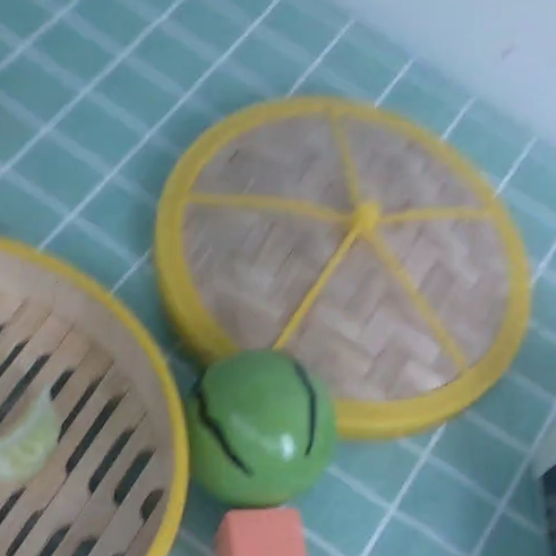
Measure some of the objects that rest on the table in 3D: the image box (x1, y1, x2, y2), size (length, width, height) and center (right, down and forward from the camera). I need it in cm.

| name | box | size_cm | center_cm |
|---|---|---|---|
| green object | [187, 351, 336, 507] | [6.1, 6.1, 7.6] | [-1.3, 7.9, 47.7] |

